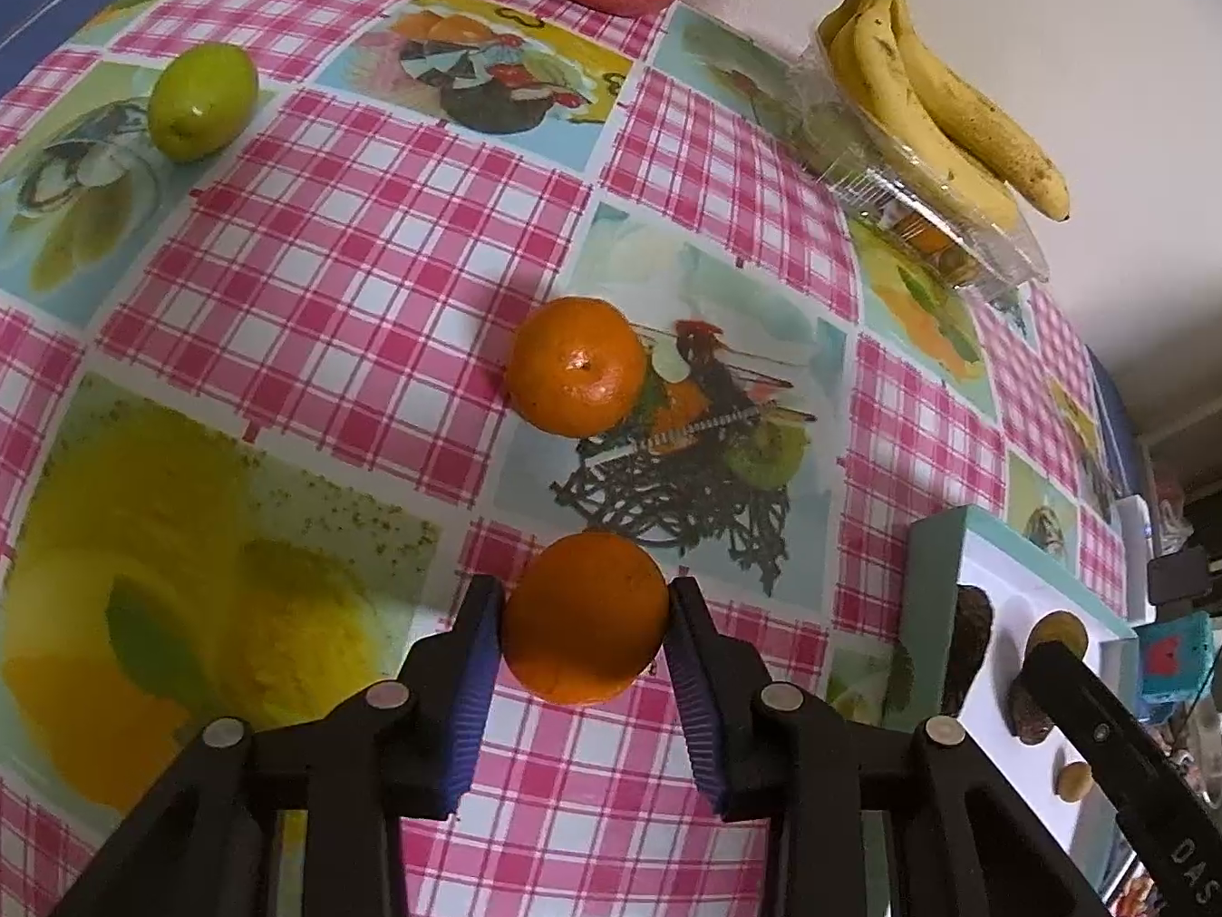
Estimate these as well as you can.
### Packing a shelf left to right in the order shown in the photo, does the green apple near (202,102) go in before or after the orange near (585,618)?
before

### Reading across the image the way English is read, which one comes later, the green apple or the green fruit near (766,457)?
the green fruit

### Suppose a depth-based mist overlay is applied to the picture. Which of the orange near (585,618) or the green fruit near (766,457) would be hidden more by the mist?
the green fruit

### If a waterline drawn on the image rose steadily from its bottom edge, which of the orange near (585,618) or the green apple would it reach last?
the green apple

